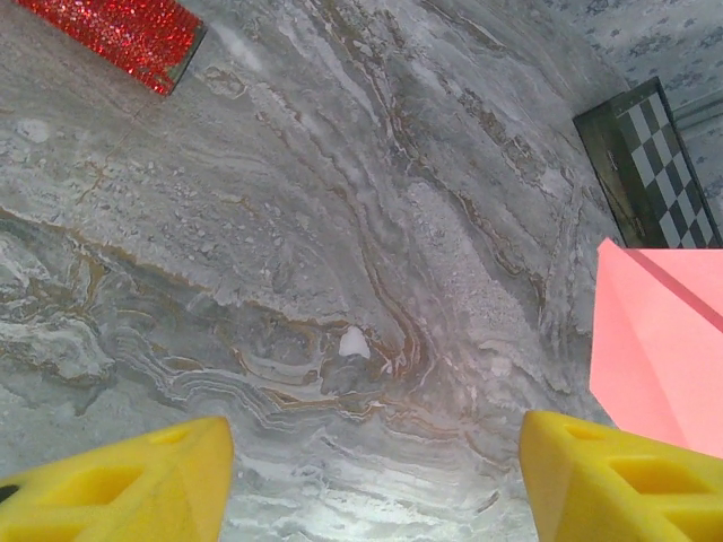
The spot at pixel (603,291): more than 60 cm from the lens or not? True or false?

false

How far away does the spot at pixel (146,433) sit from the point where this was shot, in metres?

0.184 m

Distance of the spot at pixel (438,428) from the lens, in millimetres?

281 mm

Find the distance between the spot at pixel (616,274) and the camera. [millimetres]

271 mm

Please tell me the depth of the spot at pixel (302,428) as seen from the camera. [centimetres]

22.5 cm

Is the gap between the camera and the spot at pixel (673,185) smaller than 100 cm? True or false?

true

